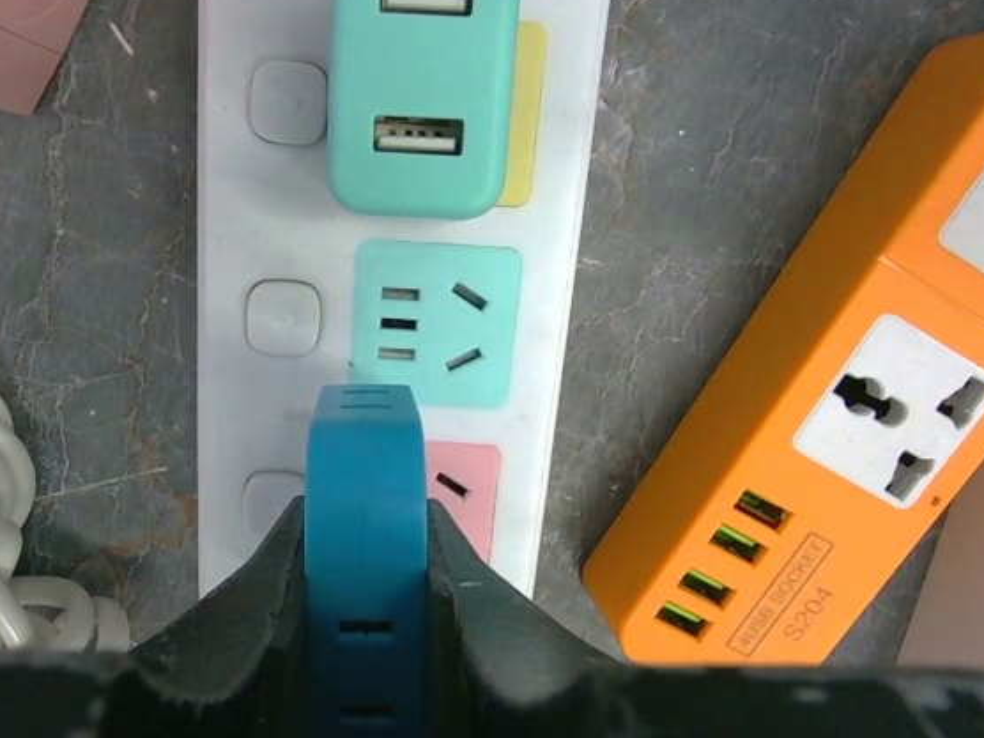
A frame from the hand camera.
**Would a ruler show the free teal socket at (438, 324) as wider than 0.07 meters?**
no

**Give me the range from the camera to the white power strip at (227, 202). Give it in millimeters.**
152 millimeters from the camera.

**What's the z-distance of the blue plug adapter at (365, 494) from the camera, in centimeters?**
Roughly 10.3 centimeters.

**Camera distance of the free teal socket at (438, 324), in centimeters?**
15.9 centimeters, roughly.

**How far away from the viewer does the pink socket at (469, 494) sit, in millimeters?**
That's 170 millimeters.

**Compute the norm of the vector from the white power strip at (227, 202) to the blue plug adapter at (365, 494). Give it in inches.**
The distance is about 3.1 inches.

